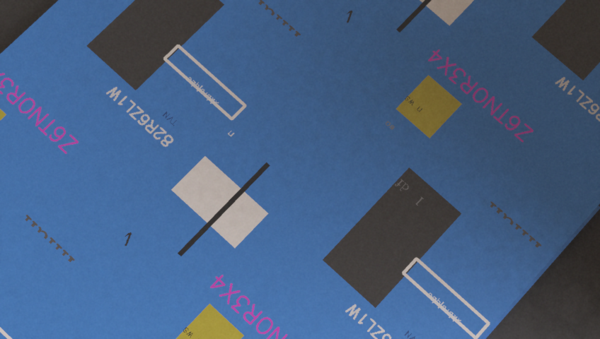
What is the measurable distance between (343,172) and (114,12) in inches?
3.20

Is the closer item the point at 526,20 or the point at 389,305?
the point at 389,305

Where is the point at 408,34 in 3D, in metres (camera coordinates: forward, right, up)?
(0.373, 0.032, 0.039)

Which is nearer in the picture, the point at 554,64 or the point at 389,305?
the point at 389,305

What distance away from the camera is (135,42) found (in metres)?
0.368

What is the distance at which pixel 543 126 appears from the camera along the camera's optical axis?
36.8 cm

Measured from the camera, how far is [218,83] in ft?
1.200

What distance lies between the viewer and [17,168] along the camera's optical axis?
0.355m

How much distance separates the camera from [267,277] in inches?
13.82

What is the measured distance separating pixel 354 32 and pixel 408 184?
0.158ft

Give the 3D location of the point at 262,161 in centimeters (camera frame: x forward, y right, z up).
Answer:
(36.0, -1.1, 0.2)

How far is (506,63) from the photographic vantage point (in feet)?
1.222

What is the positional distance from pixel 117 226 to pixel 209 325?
0.038 meters

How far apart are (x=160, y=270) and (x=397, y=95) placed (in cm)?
8.5

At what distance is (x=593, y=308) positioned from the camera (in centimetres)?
36.8

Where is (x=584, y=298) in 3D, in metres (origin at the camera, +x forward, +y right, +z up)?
(0.369, 0.082, -0.037)

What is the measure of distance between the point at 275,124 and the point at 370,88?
1.17 inches

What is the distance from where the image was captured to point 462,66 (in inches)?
14.62

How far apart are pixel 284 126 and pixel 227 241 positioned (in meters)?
0.037

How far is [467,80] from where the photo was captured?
0.370 meters
